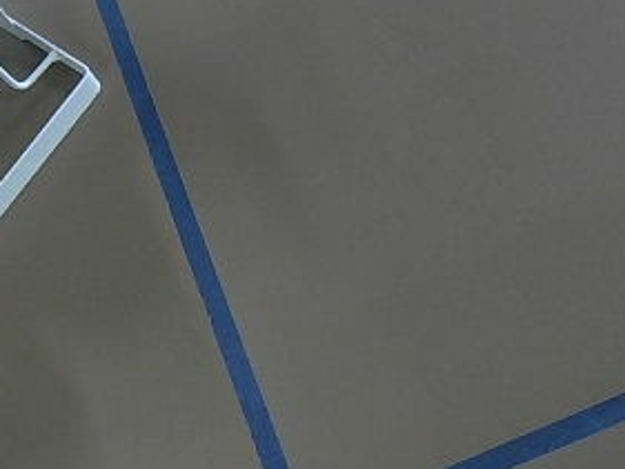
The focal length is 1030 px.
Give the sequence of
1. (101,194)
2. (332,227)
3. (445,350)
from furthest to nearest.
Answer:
(101,194) → (332,227) → (445,350)

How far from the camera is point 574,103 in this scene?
1.446ft

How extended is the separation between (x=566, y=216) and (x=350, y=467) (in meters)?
0.134

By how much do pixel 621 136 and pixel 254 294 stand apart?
165mm

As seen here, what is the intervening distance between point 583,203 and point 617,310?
47 millimetres

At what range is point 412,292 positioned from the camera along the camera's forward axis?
16.69 inches

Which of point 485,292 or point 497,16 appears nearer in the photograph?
point 485,292

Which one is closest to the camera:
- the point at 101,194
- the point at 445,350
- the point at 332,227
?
the point at 445,350

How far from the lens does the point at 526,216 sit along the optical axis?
0.426 m

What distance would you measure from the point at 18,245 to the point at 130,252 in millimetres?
56

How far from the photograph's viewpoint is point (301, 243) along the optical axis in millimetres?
444

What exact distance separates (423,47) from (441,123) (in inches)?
1.54

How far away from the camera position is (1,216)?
0.484m

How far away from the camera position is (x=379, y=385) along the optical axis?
0.412 meters

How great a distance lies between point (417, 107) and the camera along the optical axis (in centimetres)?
45.7

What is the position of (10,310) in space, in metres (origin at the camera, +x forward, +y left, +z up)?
(0.463, 0.136, -0.034)

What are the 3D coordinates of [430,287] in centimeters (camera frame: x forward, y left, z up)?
(42.3, -4.8, -2.2)

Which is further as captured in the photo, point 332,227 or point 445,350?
point 332,227

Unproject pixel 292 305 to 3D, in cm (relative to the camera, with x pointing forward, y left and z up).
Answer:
(43.4, 0.8, -3.0)

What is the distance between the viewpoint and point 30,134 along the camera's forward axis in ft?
1.618

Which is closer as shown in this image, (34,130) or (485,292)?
(485,292)

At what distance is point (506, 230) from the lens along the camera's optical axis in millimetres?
426

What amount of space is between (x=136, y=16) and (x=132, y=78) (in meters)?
0.034
